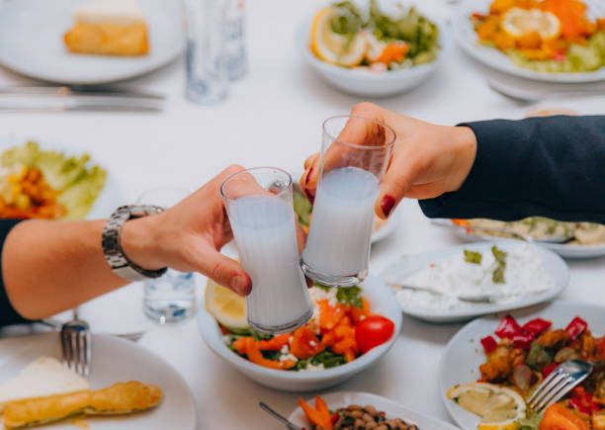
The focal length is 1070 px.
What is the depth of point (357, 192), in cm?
78.6
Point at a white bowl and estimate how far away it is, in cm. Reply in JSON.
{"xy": [308, 378], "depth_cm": 90.2}
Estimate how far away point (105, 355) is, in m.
0.95
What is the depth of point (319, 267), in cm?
81.4
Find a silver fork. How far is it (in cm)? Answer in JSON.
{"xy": [76, 345], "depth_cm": 94.7}
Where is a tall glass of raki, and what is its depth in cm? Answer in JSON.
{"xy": [346, 199], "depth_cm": 78.8}
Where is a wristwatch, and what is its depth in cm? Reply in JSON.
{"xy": [116, 242], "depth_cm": 91.2}
